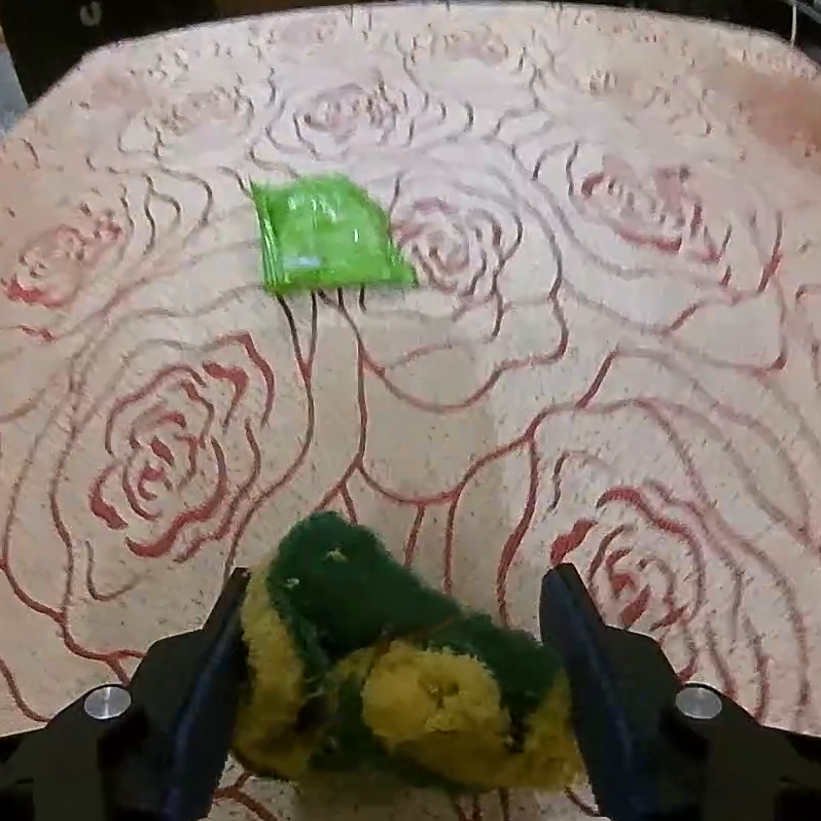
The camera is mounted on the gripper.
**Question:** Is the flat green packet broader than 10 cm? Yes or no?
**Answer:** no

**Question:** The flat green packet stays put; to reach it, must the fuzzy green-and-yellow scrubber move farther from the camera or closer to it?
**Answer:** farther

